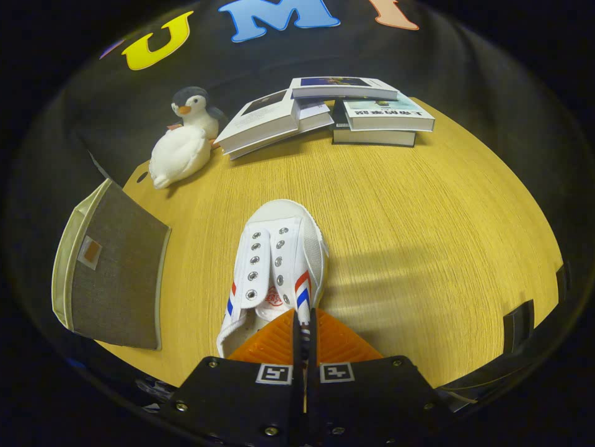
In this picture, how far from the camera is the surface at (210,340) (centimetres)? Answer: Somewhere near 22.0 cm.
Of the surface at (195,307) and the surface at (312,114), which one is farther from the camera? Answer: The surface at (312,114) lies farther out.
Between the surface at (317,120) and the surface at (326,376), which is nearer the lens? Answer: It looks like the surface at (326,376) is nearer.
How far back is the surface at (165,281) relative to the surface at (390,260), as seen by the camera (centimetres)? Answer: The surface at (165,281) is farther by 6.6 cm.
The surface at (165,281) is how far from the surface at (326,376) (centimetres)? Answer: Estimated: 34.1 cm.
